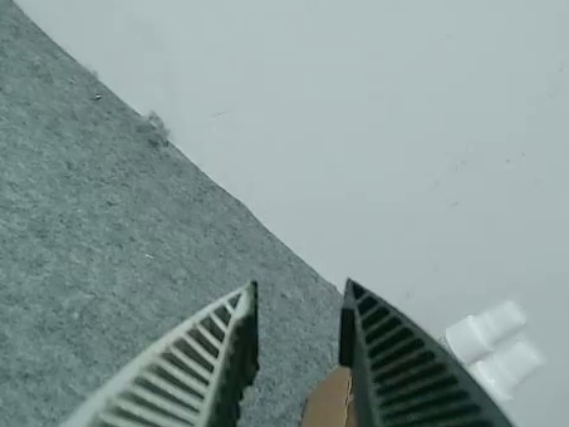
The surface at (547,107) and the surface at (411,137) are 4.0 in apart.
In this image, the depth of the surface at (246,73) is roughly 18.1 in.
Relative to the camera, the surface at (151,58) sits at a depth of 18.4 in.
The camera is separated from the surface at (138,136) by 17.3 in.
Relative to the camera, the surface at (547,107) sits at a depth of 16.2 in.
